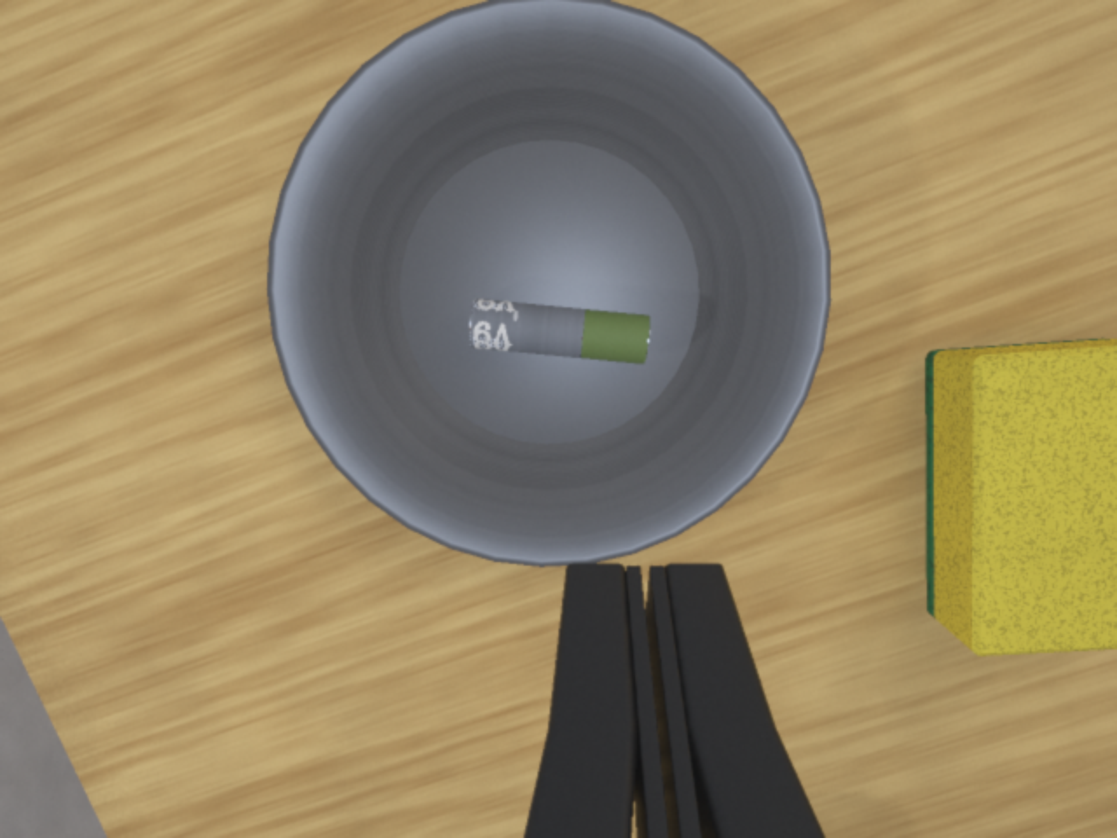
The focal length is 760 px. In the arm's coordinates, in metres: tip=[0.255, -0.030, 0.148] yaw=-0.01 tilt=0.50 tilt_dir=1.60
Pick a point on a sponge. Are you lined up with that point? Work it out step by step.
Sponge: pixel (1023, 494)
Spot straight below the gripper: (605, 416)
Error right in the picture ≈ 0.141 m
Error up in the picture ≈ -0.023 m
Picture right, in the arm's axes = (cos(yaw), sin(yaw)) = (cos(-0.01), sin(-0.01)) = (1.000, -0.010)
Picture up, in the arm's axes = (-sin(yaw), cos(yaw)) = (0.010, 1.000)
Move = error right · picture right + error up · picture up = 0.141 · (1.000, -0.010) + (-0.023) · (0.010, 1.000) = (0.141, -0.024) m
New position = tip + move = (0.255, -0.030) + (0.141, -0.024) = (0.396, -0.054) m
Length of the move = √(0.141² + (-0.024)²) = 0.143 m
Lined up (within 0.02 m)? 0.143 ≥ 0.02, so no
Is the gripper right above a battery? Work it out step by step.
Battery: pixel (559, 330)
Spot straight below the gripper: (605, 416)
Error right in the picture ≈ -0.017 m
Error up in the picture ≈ 0.034 m
Picture right, in the arm's axes = (cos(yaw), sin(yaw)) = (cos(-0.01), sin(-0.01)) = (1.000, -0.010)
Picture up, in the arm's axes = (-sin(yaw), cos(yaw)) = (0.010, 1.000)
Move = error right · picture right + error up · picture up = -0.017 · (1.000, -0.010) + 0.034 · (0.010, 1.000) = (-0.017, 0.034) m
New position = tip + move = (0.255, -0.030) + (-0.017, 0.034) = (0.238, 0.004) m
Length of the move = √((-0.017)² + 0.034²) = 0.038 m
Lined up (within 0.02 m)? 0.038 ≥ 0.02, so no
